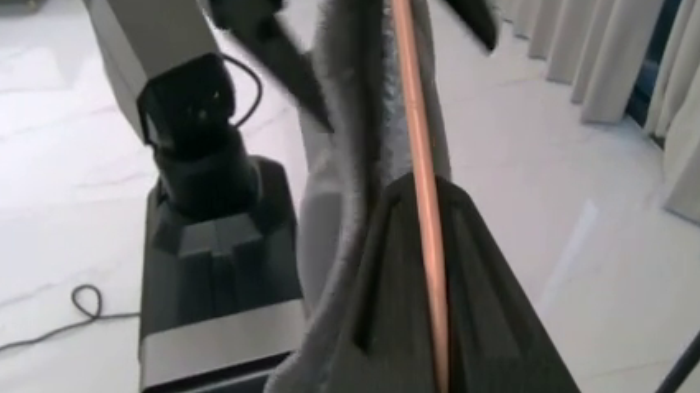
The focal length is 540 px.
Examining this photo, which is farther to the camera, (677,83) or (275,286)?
(677,83)

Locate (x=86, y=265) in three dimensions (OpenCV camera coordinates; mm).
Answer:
(-695, 184, 1434)

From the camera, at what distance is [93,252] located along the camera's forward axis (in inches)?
57.76

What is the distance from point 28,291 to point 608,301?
1.505 meters

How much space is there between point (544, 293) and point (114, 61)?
1.250 m

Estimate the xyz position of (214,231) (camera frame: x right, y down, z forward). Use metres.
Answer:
(-0.133, 0.034, 0.535)

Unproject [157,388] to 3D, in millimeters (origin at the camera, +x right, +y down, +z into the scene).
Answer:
(-152, 153, 425)

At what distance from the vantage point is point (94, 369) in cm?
120.3

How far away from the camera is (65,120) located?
194.6 centimetres

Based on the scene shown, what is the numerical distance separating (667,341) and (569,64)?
1.256m

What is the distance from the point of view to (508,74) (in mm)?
2254

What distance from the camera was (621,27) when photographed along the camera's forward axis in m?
1.750

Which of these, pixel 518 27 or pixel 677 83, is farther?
pixel 518 27

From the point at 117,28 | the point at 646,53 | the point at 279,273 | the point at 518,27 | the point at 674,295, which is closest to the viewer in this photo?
the point at 117,28

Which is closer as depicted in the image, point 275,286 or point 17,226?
point 275,286

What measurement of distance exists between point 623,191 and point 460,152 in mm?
550

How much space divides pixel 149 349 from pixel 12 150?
5.636 feet

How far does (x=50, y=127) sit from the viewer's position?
1.926 meters

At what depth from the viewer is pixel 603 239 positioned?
5.058ft

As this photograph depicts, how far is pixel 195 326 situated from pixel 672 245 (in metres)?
1.508

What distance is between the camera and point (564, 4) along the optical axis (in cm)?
205.4

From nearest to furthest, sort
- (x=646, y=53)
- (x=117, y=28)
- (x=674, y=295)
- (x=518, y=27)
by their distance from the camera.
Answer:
(x=117, y=28) → (x=674, y=295) → (x=646, y=53) → (x=518, y=27)

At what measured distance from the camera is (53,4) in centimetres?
274.8
